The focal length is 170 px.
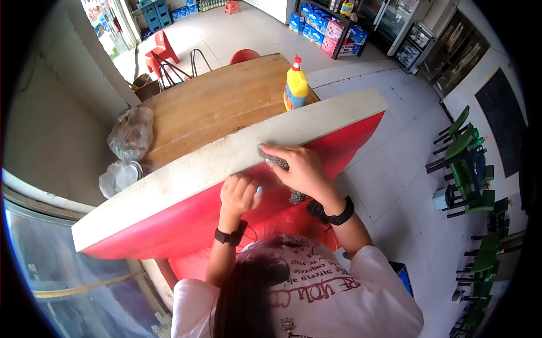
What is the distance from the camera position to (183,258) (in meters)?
0.85

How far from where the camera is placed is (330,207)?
31.7 cm

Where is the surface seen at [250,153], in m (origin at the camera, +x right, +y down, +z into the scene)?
(-0.036, -0.038, 0.377)

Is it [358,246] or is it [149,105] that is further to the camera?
[149,105]

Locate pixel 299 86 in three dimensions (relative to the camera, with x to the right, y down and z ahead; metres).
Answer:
(0.115, -0.308, 0.567)

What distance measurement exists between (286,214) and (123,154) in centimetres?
90.8

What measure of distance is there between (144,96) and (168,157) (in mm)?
1345

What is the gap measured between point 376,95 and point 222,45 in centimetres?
231.1

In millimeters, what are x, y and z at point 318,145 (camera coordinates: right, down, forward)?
(124, -63, 407)

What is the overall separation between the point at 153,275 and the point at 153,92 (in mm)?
1734

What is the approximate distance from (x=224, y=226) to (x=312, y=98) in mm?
743

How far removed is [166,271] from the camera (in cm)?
77.6

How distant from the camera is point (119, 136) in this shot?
23.08 inches

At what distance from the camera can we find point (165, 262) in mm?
799

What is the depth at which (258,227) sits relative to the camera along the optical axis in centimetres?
94.8

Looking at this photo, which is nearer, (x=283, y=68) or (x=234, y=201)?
(x=234, y=201)

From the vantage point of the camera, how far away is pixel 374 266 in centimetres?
25.3

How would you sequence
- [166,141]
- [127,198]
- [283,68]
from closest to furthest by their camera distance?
[127,198], [166,141], [283,68]

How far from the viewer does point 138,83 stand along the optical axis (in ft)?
4.40

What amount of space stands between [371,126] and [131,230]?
0.75 meters

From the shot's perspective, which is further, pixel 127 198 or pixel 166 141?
pixel 166 141

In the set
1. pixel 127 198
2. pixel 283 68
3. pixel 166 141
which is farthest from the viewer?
pixel 283 68

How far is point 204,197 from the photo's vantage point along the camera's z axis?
373 millimetres
